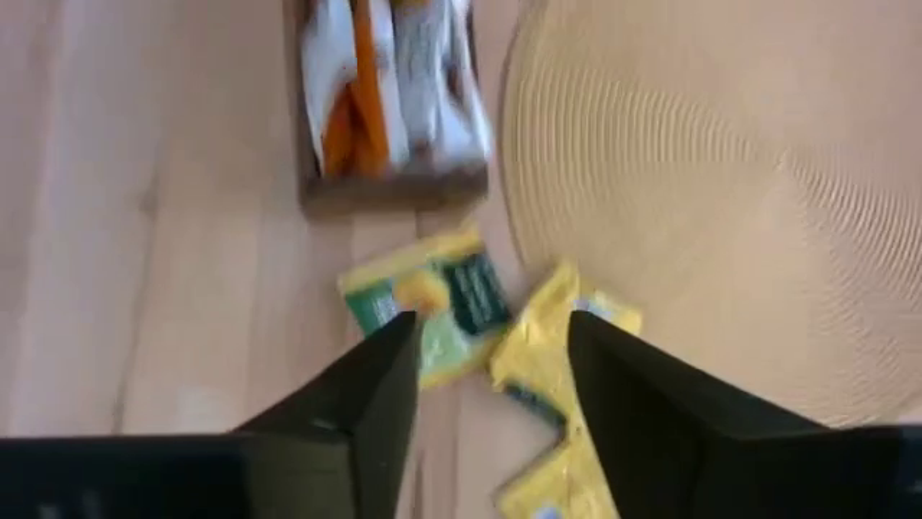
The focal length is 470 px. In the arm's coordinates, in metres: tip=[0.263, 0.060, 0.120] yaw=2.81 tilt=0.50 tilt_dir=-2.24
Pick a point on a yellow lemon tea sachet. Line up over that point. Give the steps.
Yellow lemon tea sachet: pixel (434, 278)
Where the gripper would land: (431, 322)
Offset right in the image: about 0.001 m
Offset up in the image: about 0.022 m
Image right, in the arm's axes = (cos(yaw), sin(yaw)) = (cos(2.81), sin(2.81)) = (-0.946, 0.326)
Image up, in the arm's axes = (-sin(yaw), cos(yaw)) = (-0.326, -0.946)
Move = offset right * image right + offset up * image up = 0.001 * (-0.946, 0.326) + 0.022 * (-0.326, -0.946) = (-0.008, -0.020) m
Goal = tip + move = (0.263, 0.060) + (-0.008, -0.020) = (0.255, 0.040) m
Distance to move = sqrt((-0.008)^2 + (-0.020)^2) = 0.022 m
Lined up already (within 0.02 m)? 0.022 >= 0.02, so no
